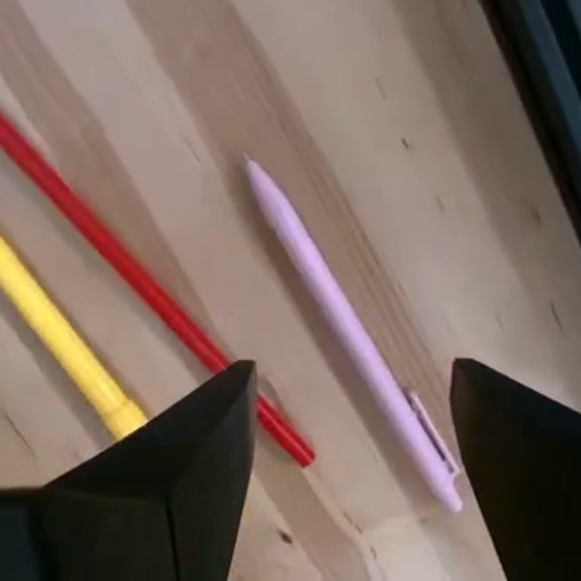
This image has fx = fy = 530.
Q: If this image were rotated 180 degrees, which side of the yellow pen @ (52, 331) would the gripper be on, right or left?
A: Left.
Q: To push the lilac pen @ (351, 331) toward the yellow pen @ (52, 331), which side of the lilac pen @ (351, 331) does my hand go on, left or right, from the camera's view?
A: Right.
